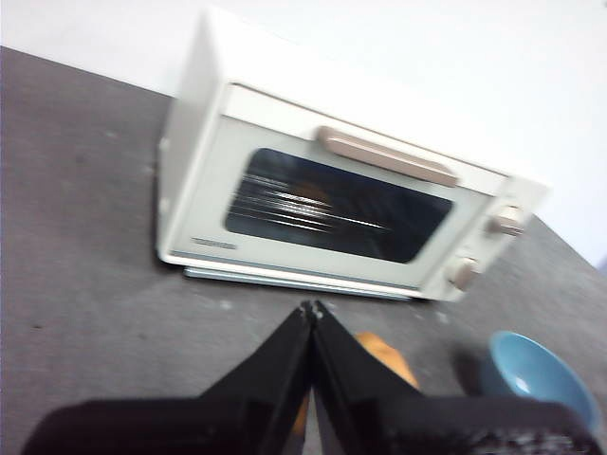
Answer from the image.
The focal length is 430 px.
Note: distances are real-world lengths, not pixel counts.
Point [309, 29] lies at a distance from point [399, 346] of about 528 millimeters.
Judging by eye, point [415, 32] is 764 millimeters from the camera.
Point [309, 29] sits 716 millimeters from the camera.
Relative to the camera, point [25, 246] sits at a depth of 366 millimeters.
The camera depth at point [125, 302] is 364 millimeters.
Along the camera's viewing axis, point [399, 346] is 473 millimeters out.
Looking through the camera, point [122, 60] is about 691 millimeters away.
